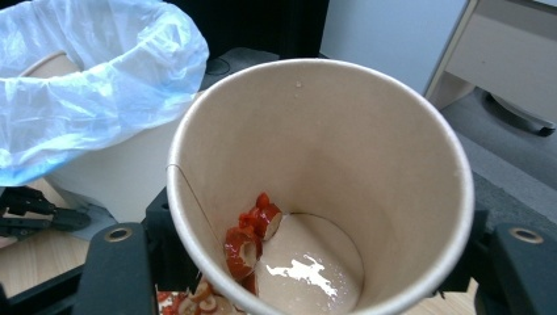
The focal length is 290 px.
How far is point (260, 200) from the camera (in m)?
0.14
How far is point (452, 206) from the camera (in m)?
0.07
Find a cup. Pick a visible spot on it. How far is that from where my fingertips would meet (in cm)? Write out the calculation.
Where the fingertips would meet: pixel (300, 174), depth ~ 11.2 cm
Cup: pixel (322, 183), depth ~ 14.3 cm
Forward = object depth - fingertip depth = 14.3 - 11.2 = 3.1 cm
Right of the fingertips ~ 1.4 cm
Down from the fingertips ~ 0.6 cm
Distance = sqrt(forward**2 + right**2 + down**2) = sqrt(3.1**2 + 1.4**2 + 0.6**2) = 3.5 cm
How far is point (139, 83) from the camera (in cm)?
27.8
